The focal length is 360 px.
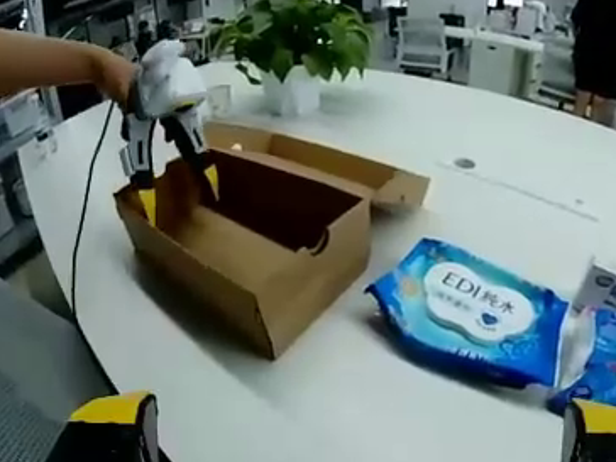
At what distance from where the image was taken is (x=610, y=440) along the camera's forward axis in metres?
0.056

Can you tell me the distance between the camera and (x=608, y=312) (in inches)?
8.95

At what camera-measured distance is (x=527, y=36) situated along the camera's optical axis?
399.1 cm

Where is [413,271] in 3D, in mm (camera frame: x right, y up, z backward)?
(101, -39, -332)

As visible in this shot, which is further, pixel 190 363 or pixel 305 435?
pixel 190 363

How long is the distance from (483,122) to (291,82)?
462 mm

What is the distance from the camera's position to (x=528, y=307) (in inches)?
10.96

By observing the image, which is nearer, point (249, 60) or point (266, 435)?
point (266, 435)

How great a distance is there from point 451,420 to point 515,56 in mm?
3255

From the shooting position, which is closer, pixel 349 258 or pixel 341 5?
pixel 349 258

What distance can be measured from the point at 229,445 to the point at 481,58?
10.913ft

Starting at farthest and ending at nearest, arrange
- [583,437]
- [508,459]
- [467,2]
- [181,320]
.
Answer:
1. [467,2]
2. [181,320]
3. [508,459]
4. [583,437]

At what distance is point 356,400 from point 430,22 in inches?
135.95

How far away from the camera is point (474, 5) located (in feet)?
13.776

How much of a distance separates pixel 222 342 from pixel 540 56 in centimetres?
332.7

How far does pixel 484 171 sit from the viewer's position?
1.803 feet

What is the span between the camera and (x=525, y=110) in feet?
2.731

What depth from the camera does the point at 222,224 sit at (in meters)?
0.487

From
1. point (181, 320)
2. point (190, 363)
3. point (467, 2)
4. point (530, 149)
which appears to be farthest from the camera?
point (467, 2)

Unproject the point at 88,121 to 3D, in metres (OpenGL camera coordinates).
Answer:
(-0.885, 0.429, -1.185)

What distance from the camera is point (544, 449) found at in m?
0.196

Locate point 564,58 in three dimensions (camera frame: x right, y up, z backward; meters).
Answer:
(2.094, 1.494, -2.181)

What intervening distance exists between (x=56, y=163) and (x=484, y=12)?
5.642 metres
